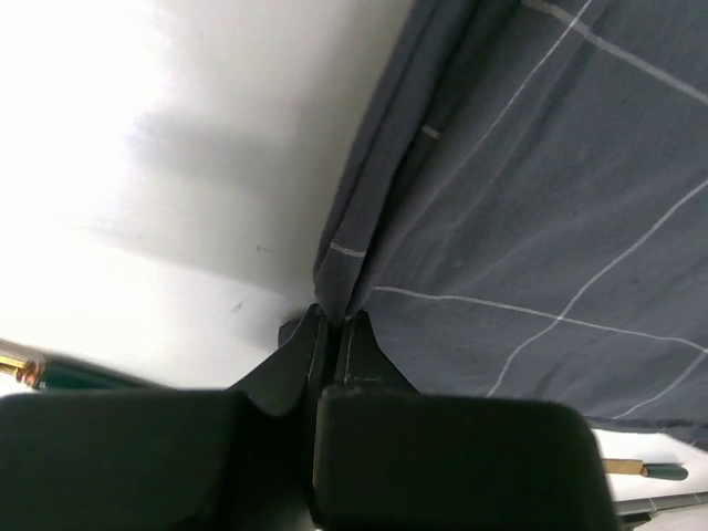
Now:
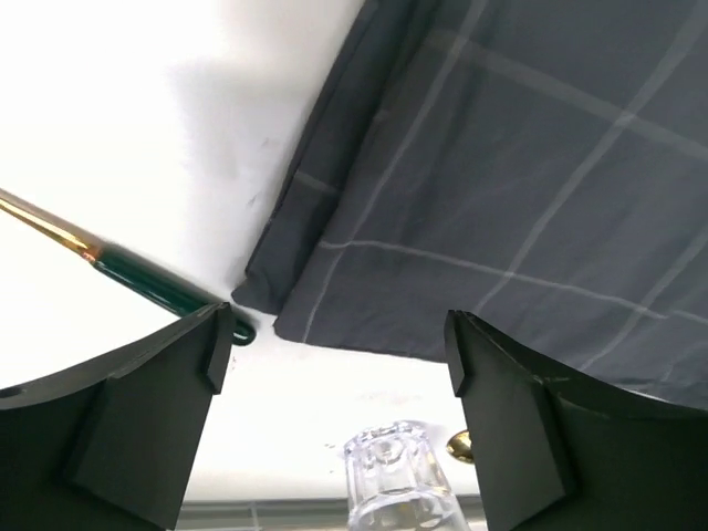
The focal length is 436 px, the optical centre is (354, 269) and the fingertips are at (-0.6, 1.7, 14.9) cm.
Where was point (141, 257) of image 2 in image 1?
[113, 370]
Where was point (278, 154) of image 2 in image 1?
[274, 257]
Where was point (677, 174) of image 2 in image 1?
out of view
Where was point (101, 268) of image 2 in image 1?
[42, 388]
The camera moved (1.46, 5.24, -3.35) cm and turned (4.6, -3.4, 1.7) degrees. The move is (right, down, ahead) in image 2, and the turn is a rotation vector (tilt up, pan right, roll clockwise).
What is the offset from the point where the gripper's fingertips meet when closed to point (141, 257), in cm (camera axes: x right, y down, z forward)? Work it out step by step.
Match in image 1: (113, 370)
Lens distortion: small
Without the rotation = (113, 370) rotated by (-4.6, 3.4, -1.7) degrees = (144, 411)
Parallax in y = 411 − 257 = 154 px
Pixels from centre = 411 − 269 = 142 px
Depth = (focal length × move down − pixels from centre × move ahead) / parallax = (436 × 5.24 − 142 × (-3.35)) / 154 = (2284.64 − (-475.7)) / 154 = 2760.34 / 154 = 17.9 cm
Right of the camera = (x − centre x) × depth / focal length = (141 − 354) × 17.9 / 436 = -8.7 cm
Down from the camera = (y − centre y) × depth / focal length = (257 − 269) × 17.9 / 436 = -0.5 cm
Offset = (right, down, depth) − fingertips = (-8.7, -0.5, 17.9) − (-0.6, 1.7, 14.9) = (-8.1, -2.2, 3.0) cm
Is that point where the fingertips would close? no
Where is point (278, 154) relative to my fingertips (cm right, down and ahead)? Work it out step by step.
Match in image 1: (274, 257)
Lens distortion: small
Without the rotation = (274, 257) rotated by (-4.6, 3.4, -1.7) degrees = (301, 294)
Parallax in y = 294 − 154 = 140 px
Pixels from centre = 294 − 269 = 25 px
Depth = (focal length × move down − pixels from centre × move ahead) / parallax = (436 × 5.24 − 25 × (-3.35)) / 140 = (2284.64 − (-83.75)) / 140 = 2368.39 / 140 = 16.9 cm
Right of the camera = (x − centre x) × depth / focal length = (278 − 354) × 16.9 / 436 = -2.9 cm
Down from the camera = (y − centre y) × depth / focal length = (154 − 269) × 16.9 / 436 = -4.5 cm
Offset = (right, down, depth) − fingertips = (-2.9, -4.5, 16.9) − (-0.6, 1.7, 14.9) = (-2.3, -6.2, 2.0) cm
Is that point where the fingertips would close? no
